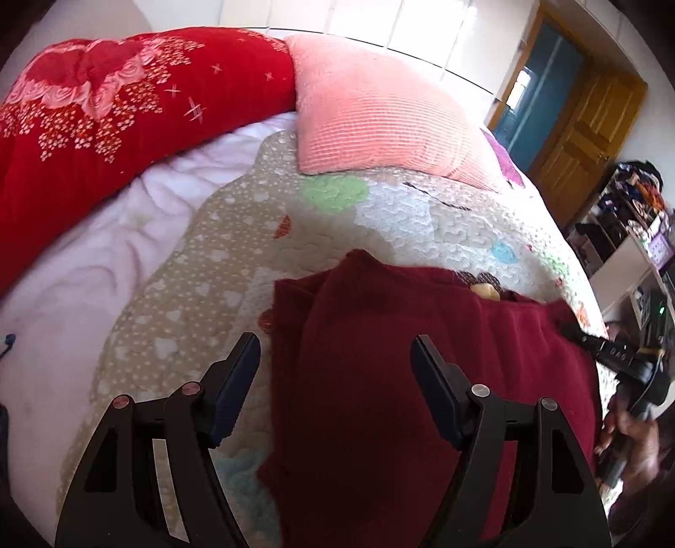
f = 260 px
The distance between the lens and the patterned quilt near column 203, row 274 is 19.9 cm.
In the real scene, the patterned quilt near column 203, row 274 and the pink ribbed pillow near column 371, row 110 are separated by 28.8 cm, point to point.
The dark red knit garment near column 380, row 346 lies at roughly 15.9 cm from the camera.
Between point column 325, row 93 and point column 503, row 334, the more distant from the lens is point column 325, row 93.
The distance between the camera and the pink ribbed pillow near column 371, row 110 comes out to 29.3 cm.
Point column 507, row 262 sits 30.7 cm from the camera.
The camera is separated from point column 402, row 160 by 35.5 cm.
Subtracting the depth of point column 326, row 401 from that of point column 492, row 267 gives 15.9 cm.
